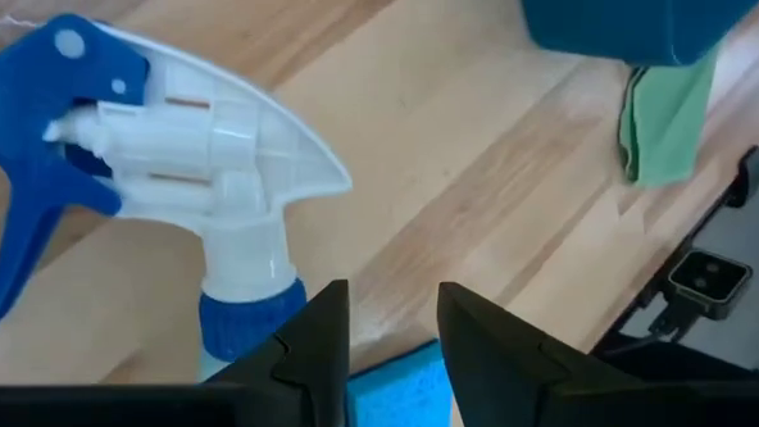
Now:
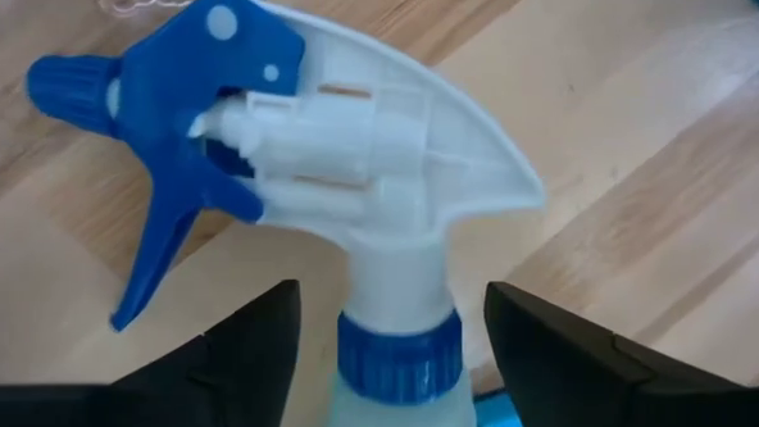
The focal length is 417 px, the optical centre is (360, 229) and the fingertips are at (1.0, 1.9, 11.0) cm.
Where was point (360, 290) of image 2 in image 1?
[214, 267]
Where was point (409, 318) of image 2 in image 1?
[258, 287]
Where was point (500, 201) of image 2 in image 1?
[318, 188]
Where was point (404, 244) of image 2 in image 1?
[246, 223]
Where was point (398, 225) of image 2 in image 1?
[240, 209]
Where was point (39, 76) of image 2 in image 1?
out of view
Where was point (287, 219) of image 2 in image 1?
[146, 212]
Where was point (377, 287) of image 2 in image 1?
[230, 265]
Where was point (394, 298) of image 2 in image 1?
[243, 269]
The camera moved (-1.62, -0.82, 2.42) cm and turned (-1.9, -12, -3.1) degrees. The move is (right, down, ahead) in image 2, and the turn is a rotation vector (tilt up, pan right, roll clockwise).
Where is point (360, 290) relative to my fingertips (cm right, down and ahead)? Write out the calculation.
Match in image 1: (214, 267)
Lens distortion: small
With the camera's turn undone = (214, 267) rotated by (1.9, 12, 3.1) degrees = (305, 246)
Disparity in x = 305 − 360 = -55 px
Pixels from centre = 305 − 360 = -55 px
Depth = (focal length × move right − pixels from centre × move ahead) ÷ disparity = (417 × (-1.62) − (-55) × 2.42) ÷ (-55) = (-675.54 − (-133.1)) ÷ (-55) = -542.44 ÷ (-55) = 9.9 cm
Right of the camera = (x − centre x) × depth ÷ focal length = (360 − 360) × 9.9 ÷ 417 = 0.0 cm
Down from the camera = (y − centre y) × depth ÷ focal length = (290 − 229) × 9.9 ÷ 417 = 1.4 cm
Offset = (right, down, depth) − fingertips = (0.0, 1.4, 9.9) − (1.0, 1.9, 11.0) = (-1.0, -0.5, -1.1) cm
Between the fingers? yes
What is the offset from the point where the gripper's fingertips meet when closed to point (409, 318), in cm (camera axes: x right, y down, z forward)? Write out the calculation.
Match in image 1: (258, 287)
Lens distortion: small
With the camera's turn undone = (258, 287) rotated by (1.9, 12, 3.1) degrees = (345, 268)
Disparity in x = 345 − 409 = -64 px
Pixels from centre = 345 − 360 = -15 px
Depth = (focal length × move right − pixels from centre × move ahead) ÷ disparity = (417 × (-1.62) − (-15) × 2.42) ÷ (-64) = (-675.54 − (-36.3)) ÷ (-64) = -639.24 ÷ (-64) = 10.0 cm
Right of the camera = (x − centre x) × depth ÷ focal length = (409 − 360) × 10.0 ÷ 417 = 1.2 cm
Down from the camera = (y − centre y) × depth ÷ focal length = (318 − 229) × 10.0 ÷ 417 = 2.1 cm
Offset = (right, down, depth) − fingertips = (1.2, 2.1, 10.0) − (1.0, 1.9, 11.0) = (0.2, 0.2, -1.0) cm
Between the fingers? yes
